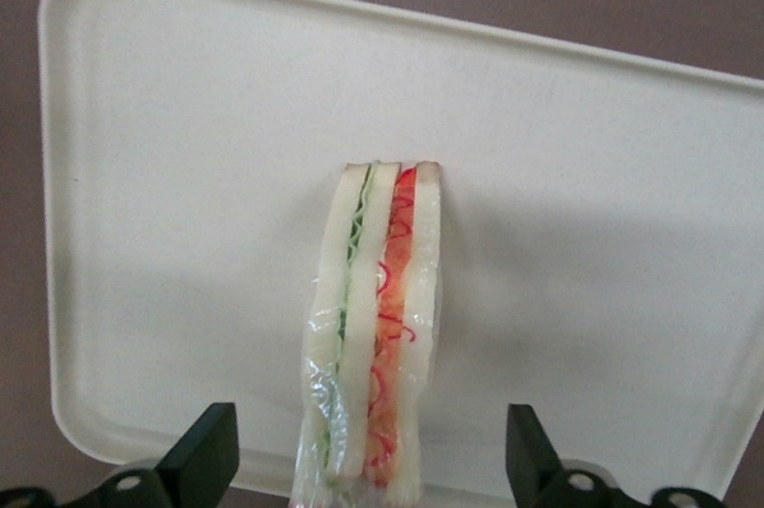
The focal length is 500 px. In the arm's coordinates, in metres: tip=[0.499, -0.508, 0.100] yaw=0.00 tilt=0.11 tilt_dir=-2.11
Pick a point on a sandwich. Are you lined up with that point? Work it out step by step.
Sandwich: pixel (377, 324)
Where the gripper would land: (382, 381)
Error right in the picture ≈ -0.003 m
Error up in the picture ≈ 0.016 m
Picture right, in the arm's axes = (cos(yaw), sin(yaw)) = (cos(0.00), sin(0.00)) = (1.000, 0.000)
Picture up, in the arm's axes = (-sin(yaw), cos(yaw)) = (0.000, 1.000)
Move = error right × picture right + error up × picture up = -0.003 × (1.000, 0.000) + 0.016 × (0.000, 1.000) = (-0.003, 0.016) m
Goal = tip + move = (0.499, -0.508) + (-0.003, 0.016) = (0.496, -0.492) m
Length of the move = √((-0.003)² + 0.016²) = 0.016 m
Lined up (within 0.02 m)? 0.016 < 0.02, so yes
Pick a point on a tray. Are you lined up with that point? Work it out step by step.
Tray: pixel (615, 197)
Where the gripper would land: (382, 381)
Error right in the picture ≈ 0.107 m
Error up in the picture ≈ 0.057 m
Picture right, in the arm's axes = (cos(yaw), sin(yaw)) = (cos(0.00), sin(0.00)) = (1.000, 0.000)
Picture up, in the arm's axes = (-sin(yaw), cos(yaw)) = (0.000, 1.000)
Move = error right × picture right + error up × picture up = 0.107 × (1.000, 0.000) + 0.057 × (0.000, 1.000) = (0.107, 0.057) m
Goal = tip + move = (0.499, -0.508) + (0.107, 0.057) = (0.606, -0.451) m
Length of the move = √(0.107² + 0.057²) = 0.121 m
Lined up (within 0.02 m)? 0.121 ≥ 0.02, so no
